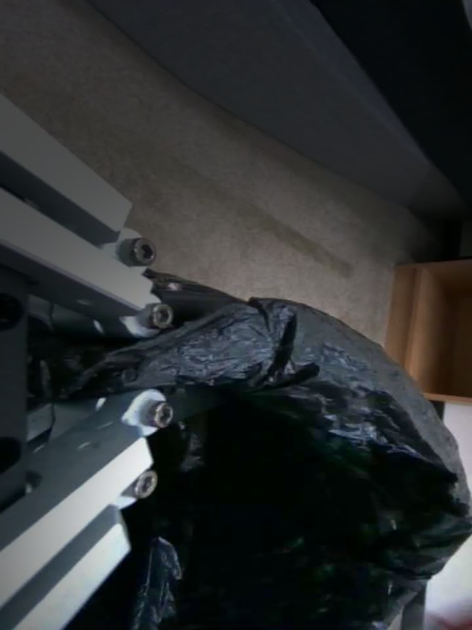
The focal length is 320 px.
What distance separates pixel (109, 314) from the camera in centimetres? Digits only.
9.4

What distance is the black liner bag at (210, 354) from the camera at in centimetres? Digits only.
10.5

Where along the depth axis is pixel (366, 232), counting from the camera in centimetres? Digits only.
89.1

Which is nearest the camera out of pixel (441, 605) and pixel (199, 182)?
pixel (199, 182)

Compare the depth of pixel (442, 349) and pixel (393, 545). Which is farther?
pixel (442, 349)

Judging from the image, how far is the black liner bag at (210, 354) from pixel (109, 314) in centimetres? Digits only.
2.7

